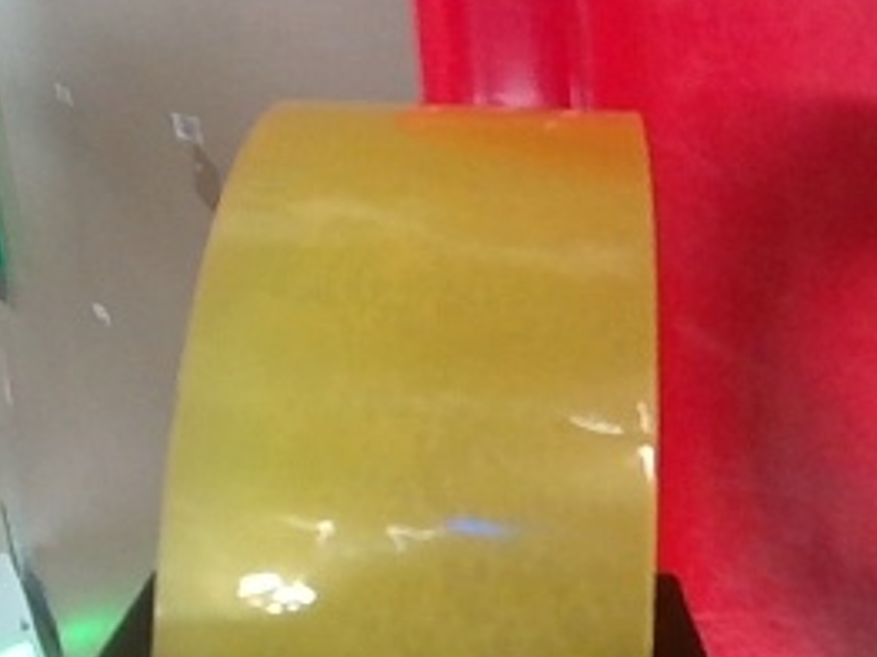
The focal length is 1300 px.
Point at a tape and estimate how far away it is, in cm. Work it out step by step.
Pixel: (408, 541)
Endpoints: (163, 529), (650, 538)
Apparent span = sqrt((650 - 163)**2 + (538 - 529)**2) = 487 px
Actual span ~ 5.2 cm
Distance from the camera = focal length * actual span / apparent span = 1300 * 5.2 / 487 = 13.9 cm
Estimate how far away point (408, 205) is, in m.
0.16
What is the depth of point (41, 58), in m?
0.74
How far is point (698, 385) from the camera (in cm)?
27.1
